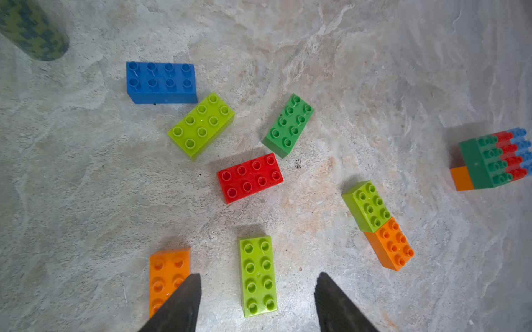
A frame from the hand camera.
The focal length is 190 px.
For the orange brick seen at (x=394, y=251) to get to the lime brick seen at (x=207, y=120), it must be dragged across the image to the left.
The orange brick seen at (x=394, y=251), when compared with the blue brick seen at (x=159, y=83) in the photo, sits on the right.
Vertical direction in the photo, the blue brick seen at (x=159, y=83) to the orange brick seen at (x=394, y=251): down.
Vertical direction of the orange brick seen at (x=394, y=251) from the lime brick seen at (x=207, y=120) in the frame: down
